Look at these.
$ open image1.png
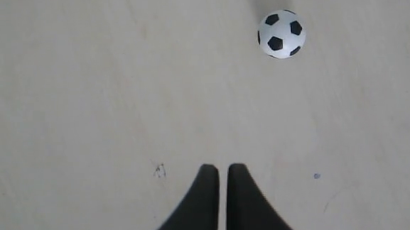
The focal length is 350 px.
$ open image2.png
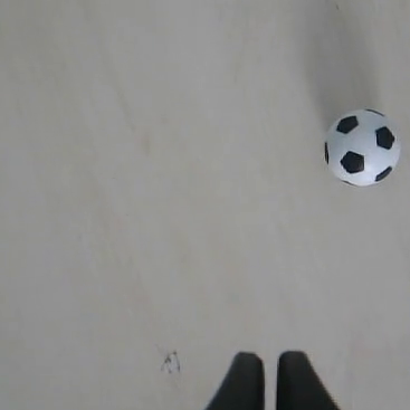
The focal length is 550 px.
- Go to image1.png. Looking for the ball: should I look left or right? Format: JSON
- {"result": "right"}
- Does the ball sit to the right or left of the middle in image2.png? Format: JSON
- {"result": "right"}
